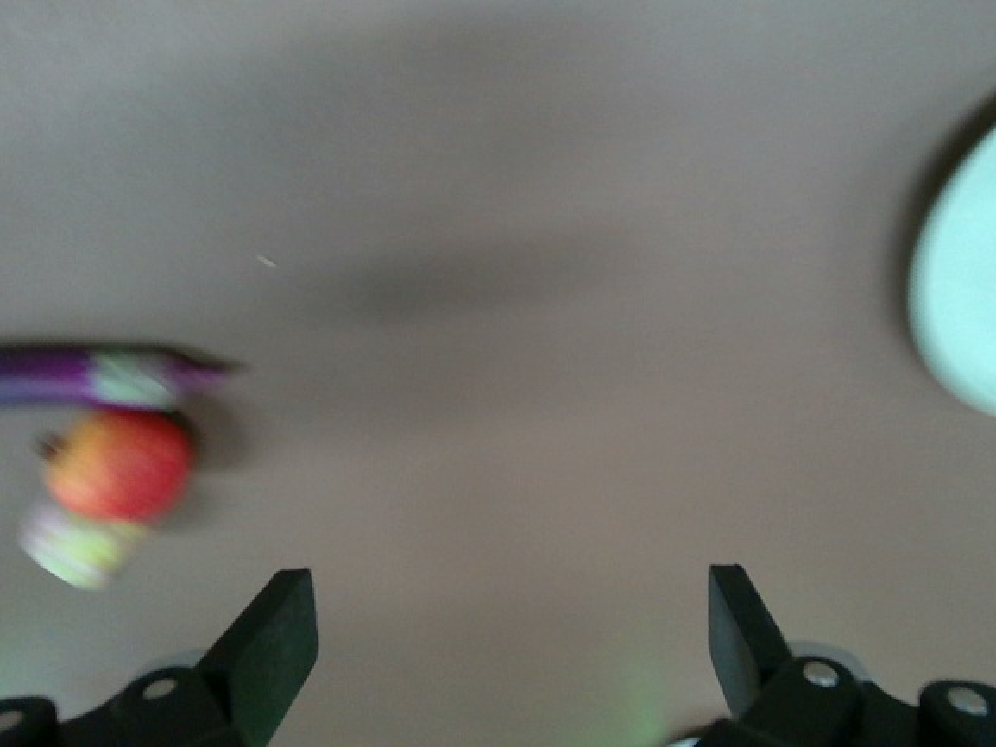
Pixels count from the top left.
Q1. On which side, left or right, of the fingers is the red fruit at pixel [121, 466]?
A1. Left.

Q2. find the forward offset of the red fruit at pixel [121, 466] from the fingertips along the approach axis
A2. 25.9 cm.

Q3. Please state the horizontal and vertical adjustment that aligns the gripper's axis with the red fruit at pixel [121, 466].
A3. Left by 26.6 cm; down by 5.4 cm.

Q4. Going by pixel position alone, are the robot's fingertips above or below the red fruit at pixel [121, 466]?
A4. Below.

